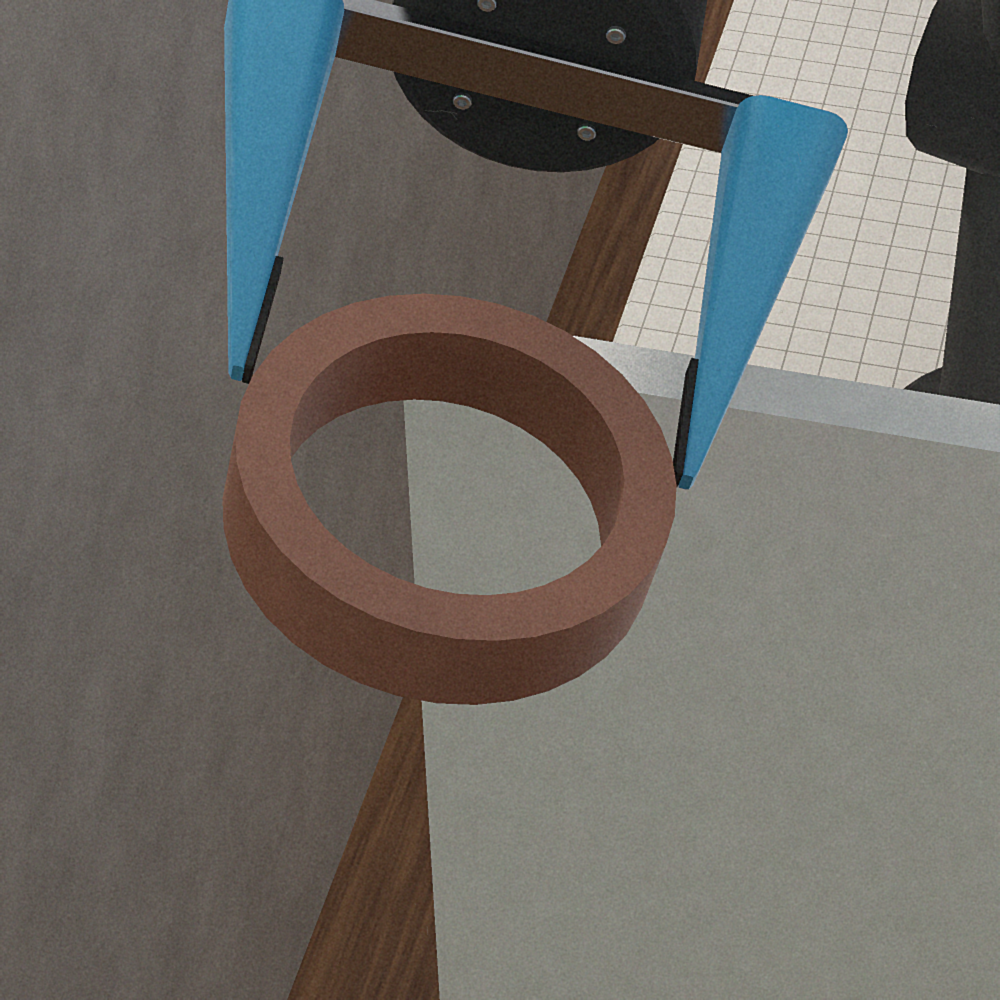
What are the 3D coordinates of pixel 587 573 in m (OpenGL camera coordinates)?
(0.019, -0.016, -0.620)

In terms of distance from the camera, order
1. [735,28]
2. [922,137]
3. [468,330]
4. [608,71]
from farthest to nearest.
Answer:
[735,28]
[922,137]
[608,71]
[468,330]

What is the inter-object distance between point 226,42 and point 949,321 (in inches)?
15.12

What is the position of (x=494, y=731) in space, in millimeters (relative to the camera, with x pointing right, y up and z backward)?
(-2, -79, -972)

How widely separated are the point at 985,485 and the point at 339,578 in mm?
288

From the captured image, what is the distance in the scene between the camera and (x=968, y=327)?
1.009 meters

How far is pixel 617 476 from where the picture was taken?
25.42 inches

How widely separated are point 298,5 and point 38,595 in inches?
22.35

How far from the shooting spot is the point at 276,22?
71.2 cm

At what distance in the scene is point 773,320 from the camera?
117.0 centimetres

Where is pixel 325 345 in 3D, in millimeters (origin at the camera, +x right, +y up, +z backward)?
(-40, 35, -647)

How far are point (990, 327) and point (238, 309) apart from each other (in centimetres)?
41.4

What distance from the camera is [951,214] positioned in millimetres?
1216

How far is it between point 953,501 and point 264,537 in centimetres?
29.4

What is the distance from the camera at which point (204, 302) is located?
1.395 meters

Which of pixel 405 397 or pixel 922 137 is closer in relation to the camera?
pixel 405 397

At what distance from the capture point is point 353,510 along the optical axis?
1.754 metres

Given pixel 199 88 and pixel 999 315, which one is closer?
pixel 999 315

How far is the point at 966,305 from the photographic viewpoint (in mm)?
1005

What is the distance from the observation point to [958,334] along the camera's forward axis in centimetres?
101.9

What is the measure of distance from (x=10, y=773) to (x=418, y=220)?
2.113 feet

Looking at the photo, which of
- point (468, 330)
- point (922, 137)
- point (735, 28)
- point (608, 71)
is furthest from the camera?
point (735, 28)
